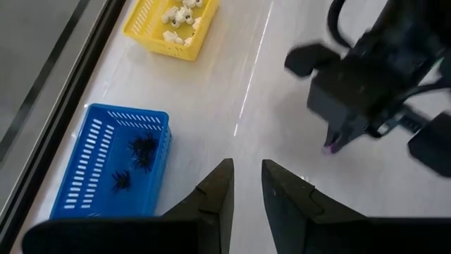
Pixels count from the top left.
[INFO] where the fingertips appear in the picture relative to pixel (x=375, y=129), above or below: below
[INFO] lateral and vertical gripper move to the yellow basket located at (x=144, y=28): left 14.5 centimeters; up 8.3 centimeters
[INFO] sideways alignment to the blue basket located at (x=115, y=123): left 17.7 centimeters
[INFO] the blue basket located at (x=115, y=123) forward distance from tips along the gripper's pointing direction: 22.1 centimeters
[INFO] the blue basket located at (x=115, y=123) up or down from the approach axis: down
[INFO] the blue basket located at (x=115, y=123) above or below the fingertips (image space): above
